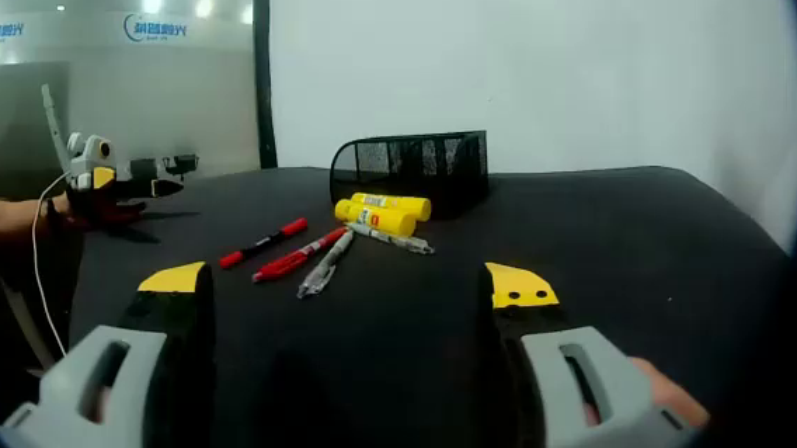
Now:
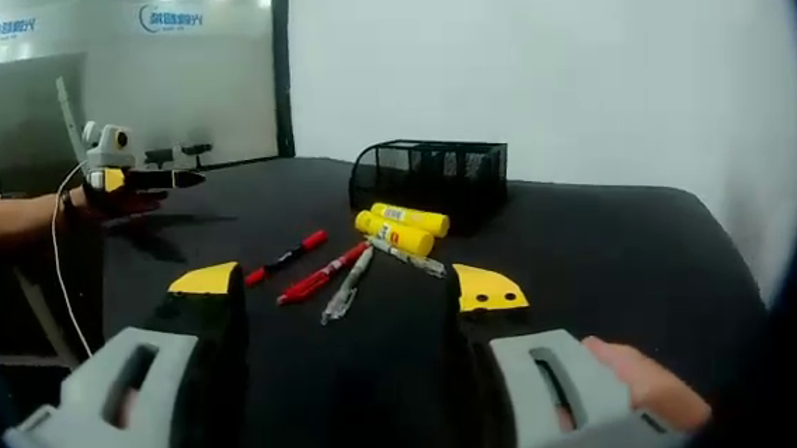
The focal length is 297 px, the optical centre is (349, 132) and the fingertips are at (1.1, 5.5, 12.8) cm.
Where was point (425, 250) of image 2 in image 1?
[407, 231]
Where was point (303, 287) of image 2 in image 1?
[280, 265]
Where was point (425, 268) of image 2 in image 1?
[408, 246]
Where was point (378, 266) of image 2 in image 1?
[358, 247]
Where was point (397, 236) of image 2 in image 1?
[377, 218]
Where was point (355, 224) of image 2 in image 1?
[335, 212]
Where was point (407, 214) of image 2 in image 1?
[388, 200]
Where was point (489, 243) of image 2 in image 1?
[474, 225]
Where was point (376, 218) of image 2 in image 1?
[356, 204]
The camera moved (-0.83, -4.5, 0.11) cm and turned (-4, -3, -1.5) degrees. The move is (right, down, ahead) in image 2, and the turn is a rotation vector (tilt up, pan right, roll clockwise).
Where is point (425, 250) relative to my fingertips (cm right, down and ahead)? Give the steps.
In image 1: (407, 231)
Lens distortion: too large to triangulate
Depth ≈ 29.8 cm
Right of the camera ≈ 8.3 cm
Down from the camera ≈ 12.9 cm
From the fingertips = (right, down, depth) − fingertips = (8.3, 12.9, 29.8) − (1.1, 5.5, 12.8) = (7.2, 7.4, 17.0) cm
If I closed now, would that point be between the fingertips? no
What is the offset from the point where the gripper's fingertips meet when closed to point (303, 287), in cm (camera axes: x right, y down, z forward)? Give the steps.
In image 1: (280, 265)
Lens distortion: too large to triangulate
Depth ≈ 24.1 cm
Right of the camera ≈ -4.1 cm
Down from the camera ≈ 14.0 cm
From the fingertips = (right, down, depth) − fingertips = (-4.1, 14.0, 24.1) − (1.1, 5.5, 12.8) = (-5.2, 8.5, 11.3) cm
If I closed now, would that point be between the fingertips? no
